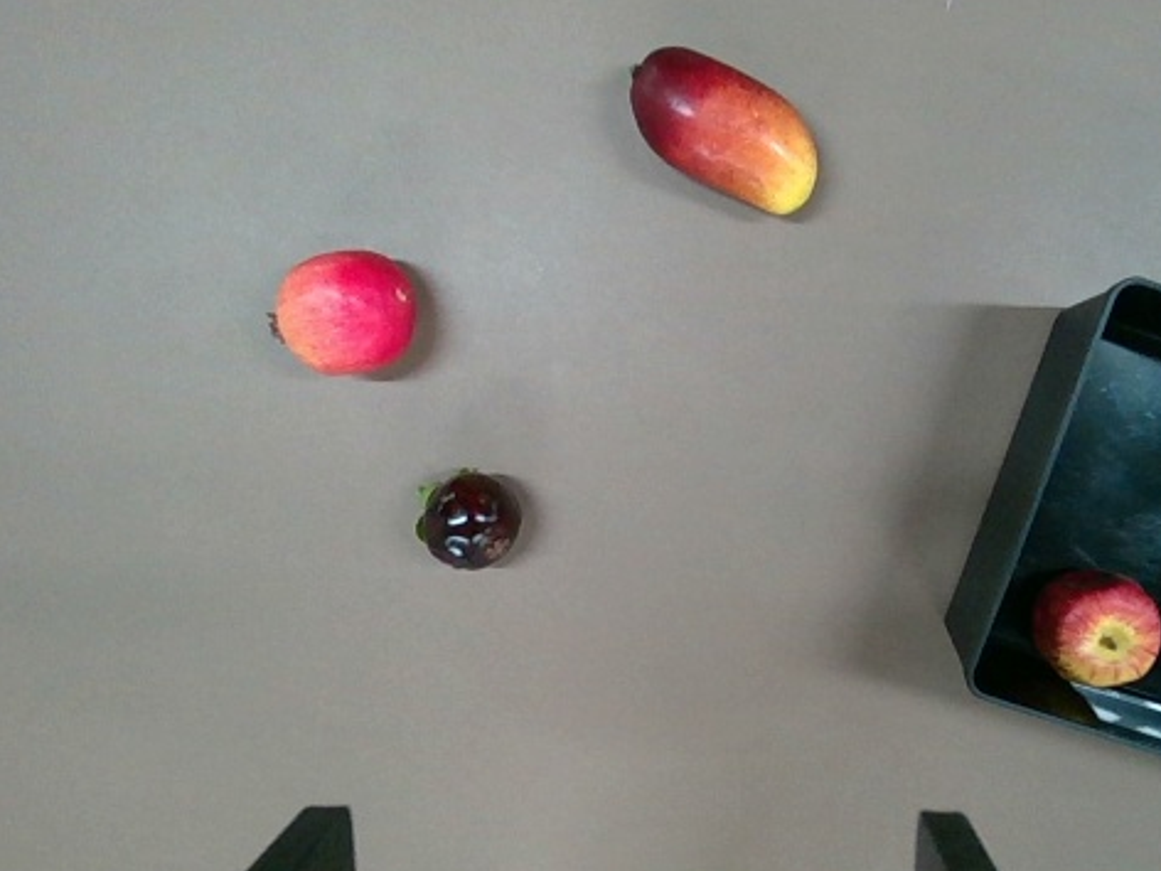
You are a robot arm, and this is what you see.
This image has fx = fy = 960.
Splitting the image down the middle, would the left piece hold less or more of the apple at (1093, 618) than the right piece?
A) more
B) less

B

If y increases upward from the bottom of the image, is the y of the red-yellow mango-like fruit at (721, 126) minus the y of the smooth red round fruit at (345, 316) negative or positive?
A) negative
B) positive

B

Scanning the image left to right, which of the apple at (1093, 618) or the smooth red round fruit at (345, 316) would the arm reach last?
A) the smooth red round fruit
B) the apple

B

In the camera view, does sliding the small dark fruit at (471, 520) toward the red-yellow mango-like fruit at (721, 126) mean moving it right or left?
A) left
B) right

B

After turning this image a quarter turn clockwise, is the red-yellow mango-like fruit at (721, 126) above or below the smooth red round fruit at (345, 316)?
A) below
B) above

A

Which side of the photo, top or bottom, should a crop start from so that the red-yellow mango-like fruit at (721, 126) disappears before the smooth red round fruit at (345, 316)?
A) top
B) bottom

A

